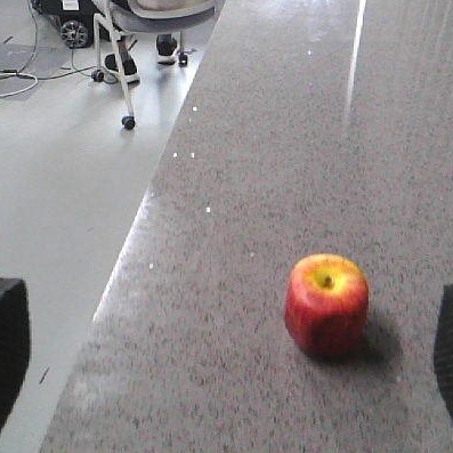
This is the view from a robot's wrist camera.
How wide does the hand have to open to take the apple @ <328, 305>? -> ~6.3 centimetres
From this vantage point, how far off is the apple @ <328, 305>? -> ~41.5 centimetres
